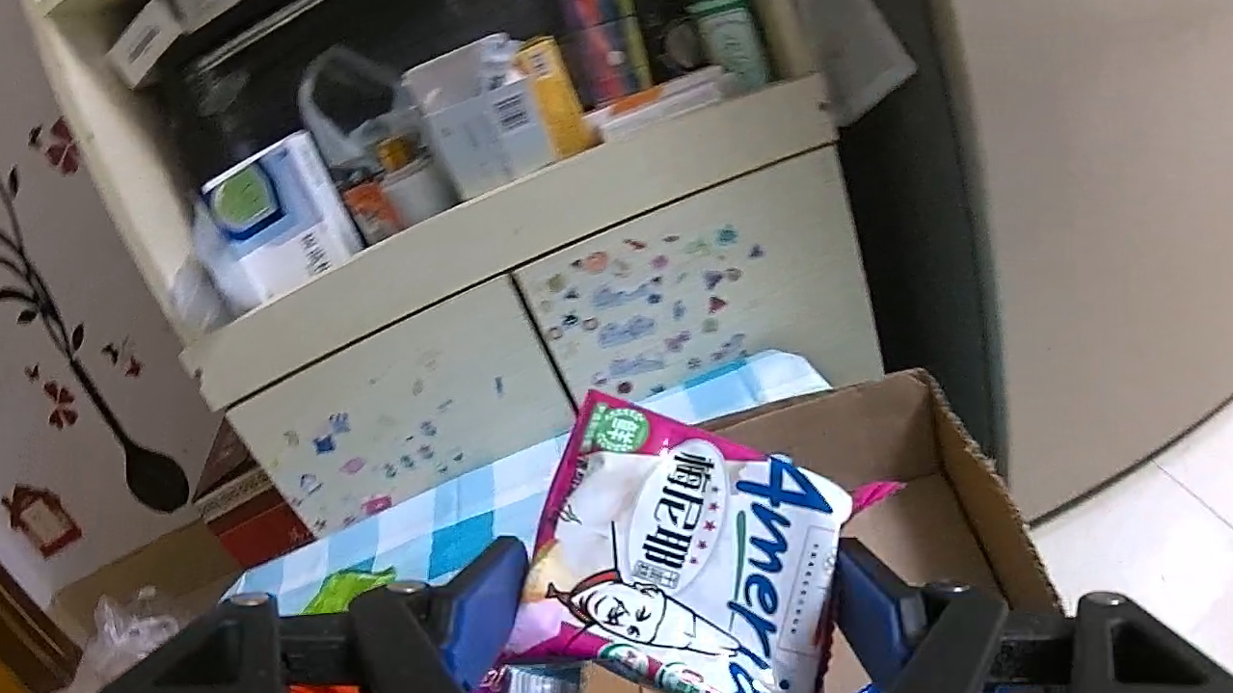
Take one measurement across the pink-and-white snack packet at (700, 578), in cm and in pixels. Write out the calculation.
Real size: about 5.6 cm
Opposite edges: (538, 529), (835, 619)
Size in the image = sqrt((835 - 538)^2 + (619 - 529)^2) = 310 px
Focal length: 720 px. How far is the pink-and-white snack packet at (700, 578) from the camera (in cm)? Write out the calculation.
Distance = focal length * real size / size in the image = 720 * 5.6 / 310 = 13.0 cm
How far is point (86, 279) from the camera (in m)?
0.819
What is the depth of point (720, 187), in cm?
52.3
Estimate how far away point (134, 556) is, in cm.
102.8
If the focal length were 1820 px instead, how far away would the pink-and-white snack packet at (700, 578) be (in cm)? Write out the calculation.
Distance = focal length * real size / size in the image = 1820 * 5.6 / 310 = 32.9 cm
